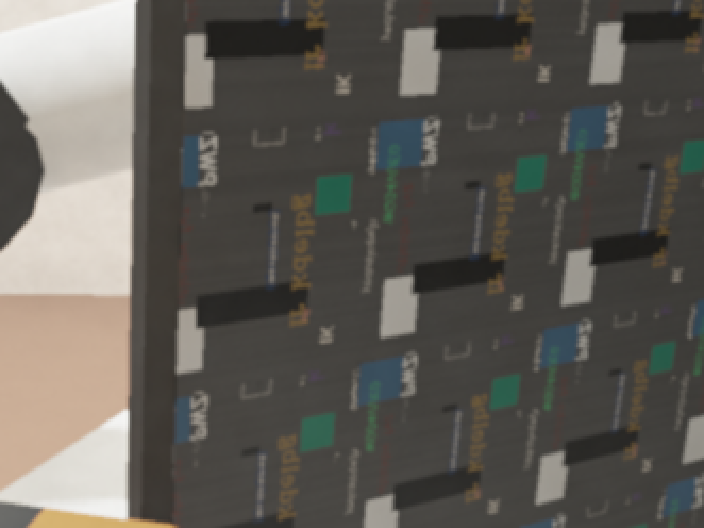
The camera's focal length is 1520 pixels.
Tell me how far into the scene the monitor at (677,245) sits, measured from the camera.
Maybe 48.0 centimeters.
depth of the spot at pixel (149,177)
Roughly 36.6 centimeters from the viewpoint.
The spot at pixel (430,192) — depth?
Around 41.5 centimeters.
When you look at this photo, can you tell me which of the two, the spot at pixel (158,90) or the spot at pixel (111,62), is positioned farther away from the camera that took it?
The more distant is the spot at pixel (111,62).
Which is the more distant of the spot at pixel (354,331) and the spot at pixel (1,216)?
The more distant is the spot at pixel (1,216).
